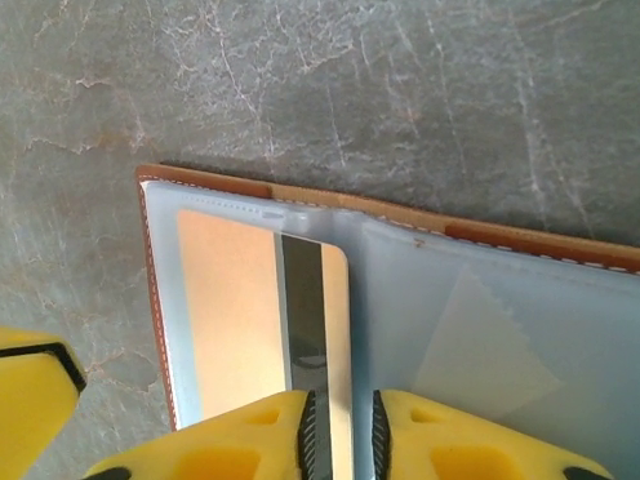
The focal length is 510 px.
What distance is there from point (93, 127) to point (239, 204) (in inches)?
3.35

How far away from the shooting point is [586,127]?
0.07 m

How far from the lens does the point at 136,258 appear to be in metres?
0.17

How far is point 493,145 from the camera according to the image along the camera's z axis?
0.08m

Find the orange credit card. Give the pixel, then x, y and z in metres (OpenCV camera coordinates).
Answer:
[229,305], at (-0.021, 0.015, 0.121)

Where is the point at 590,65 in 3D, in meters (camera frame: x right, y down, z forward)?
(0.035, -0.023, 0.063)

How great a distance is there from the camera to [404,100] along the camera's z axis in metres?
0.08

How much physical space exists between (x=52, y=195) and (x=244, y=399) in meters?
0.14

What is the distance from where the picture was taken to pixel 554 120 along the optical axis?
6.9cm

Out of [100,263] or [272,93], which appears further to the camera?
[100,263]

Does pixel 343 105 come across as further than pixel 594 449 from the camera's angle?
Yes

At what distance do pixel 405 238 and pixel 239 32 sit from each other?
60 mm

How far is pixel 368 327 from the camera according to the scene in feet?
0.31

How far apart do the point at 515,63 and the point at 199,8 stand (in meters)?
0.08

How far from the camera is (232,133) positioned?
11.9 centimetres

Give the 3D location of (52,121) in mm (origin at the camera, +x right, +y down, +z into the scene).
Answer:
(-100, -44, 191)

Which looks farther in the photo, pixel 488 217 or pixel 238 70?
pixel 238 70

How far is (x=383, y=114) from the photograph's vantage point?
8.8 cm
